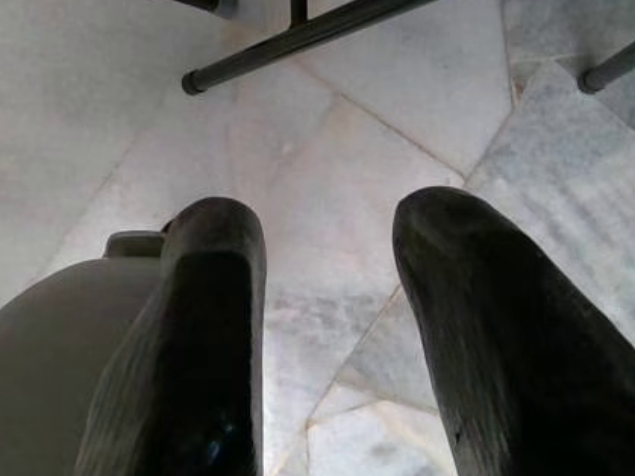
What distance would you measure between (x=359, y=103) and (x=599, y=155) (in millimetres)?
262

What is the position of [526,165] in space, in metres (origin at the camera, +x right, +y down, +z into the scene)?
(0.218, -0.076, 0.664)

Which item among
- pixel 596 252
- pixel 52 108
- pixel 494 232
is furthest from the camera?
pixel 596 252

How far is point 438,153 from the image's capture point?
649mm

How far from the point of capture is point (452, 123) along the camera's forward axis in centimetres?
64.9

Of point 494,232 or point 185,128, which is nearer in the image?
point 494,232

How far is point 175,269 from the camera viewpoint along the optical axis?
7.6 cm

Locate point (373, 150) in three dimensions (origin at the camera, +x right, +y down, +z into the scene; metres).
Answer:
(0.057, -0.090, 0.638)

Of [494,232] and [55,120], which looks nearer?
[494,232]

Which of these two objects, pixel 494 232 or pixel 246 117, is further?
pixel 246 117

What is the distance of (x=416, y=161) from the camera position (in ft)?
2.118

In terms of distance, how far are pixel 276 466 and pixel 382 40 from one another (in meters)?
0.453

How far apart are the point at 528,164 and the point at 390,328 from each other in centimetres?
22.5

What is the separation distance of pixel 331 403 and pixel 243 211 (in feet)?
1.898

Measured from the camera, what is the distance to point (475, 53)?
2.132 feet

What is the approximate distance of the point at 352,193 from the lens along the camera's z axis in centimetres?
63.7

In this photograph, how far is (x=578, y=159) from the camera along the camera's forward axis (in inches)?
26.46

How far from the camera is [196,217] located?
9.0 centimetres

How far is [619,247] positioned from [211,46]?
0.479 metres

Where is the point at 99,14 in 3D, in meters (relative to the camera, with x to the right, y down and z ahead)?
(-0.223, -0.228, 0.592)

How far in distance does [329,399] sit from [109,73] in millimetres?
402

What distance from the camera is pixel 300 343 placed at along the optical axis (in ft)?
2.093

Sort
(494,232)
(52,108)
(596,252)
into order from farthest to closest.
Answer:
(596,252) → (52,108) → (494,232)
